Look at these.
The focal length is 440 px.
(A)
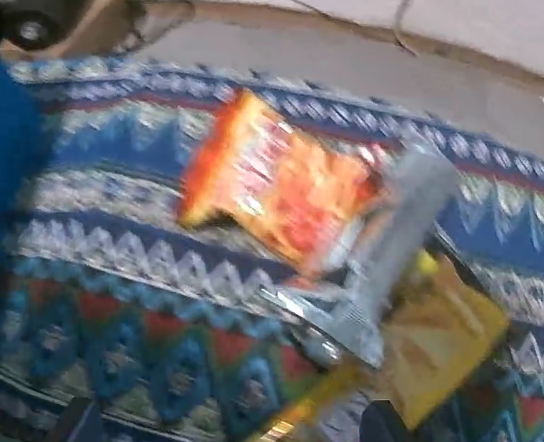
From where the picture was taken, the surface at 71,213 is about twenty-three centimetres away.
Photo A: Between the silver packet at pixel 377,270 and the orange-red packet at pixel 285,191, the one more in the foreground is the silver packet.
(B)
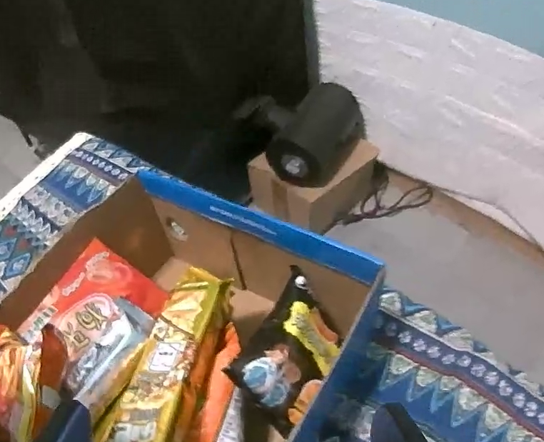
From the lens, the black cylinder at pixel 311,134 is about eighty-two centimetres away.
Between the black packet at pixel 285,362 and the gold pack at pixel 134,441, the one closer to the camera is the gold pack.
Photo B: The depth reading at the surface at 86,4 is forty-nine centimetres.
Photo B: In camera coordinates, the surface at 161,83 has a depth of sixty-five centimetres.
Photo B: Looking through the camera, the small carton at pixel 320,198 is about eighty-five centimetres away.
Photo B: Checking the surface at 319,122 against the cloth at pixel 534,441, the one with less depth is the cloth at pixel 534,441.
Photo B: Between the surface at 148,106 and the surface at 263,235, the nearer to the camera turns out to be the surface at 263,235.
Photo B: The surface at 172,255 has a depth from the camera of forty-four centimetres.
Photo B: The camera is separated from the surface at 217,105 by seventy-seven centimetres.
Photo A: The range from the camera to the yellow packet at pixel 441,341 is sixteen centimetres.
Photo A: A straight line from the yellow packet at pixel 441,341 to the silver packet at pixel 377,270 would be four centimetres long.
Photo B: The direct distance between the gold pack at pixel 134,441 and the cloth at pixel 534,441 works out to twenty-nine centimetres.
